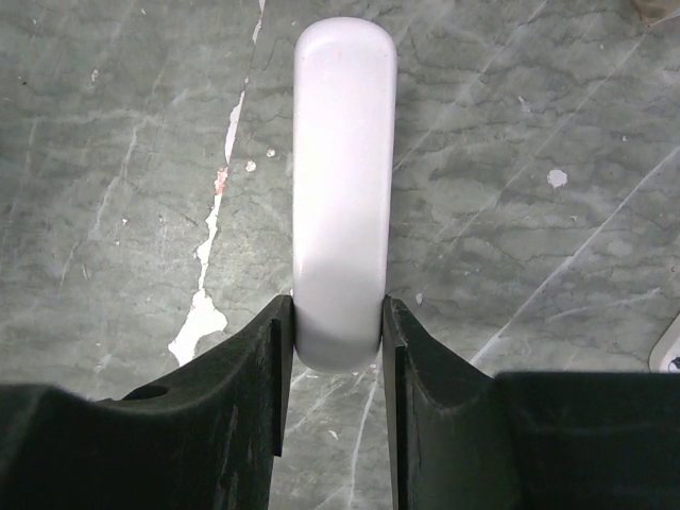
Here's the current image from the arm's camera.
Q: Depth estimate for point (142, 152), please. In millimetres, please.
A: 166mm
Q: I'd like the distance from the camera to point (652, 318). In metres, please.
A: 0.185m
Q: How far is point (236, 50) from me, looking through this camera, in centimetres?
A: 15.4cm
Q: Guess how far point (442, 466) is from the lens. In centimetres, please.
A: 5.4cm
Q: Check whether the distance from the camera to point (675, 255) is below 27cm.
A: yes
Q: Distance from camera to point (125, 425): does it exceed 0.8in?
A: yes
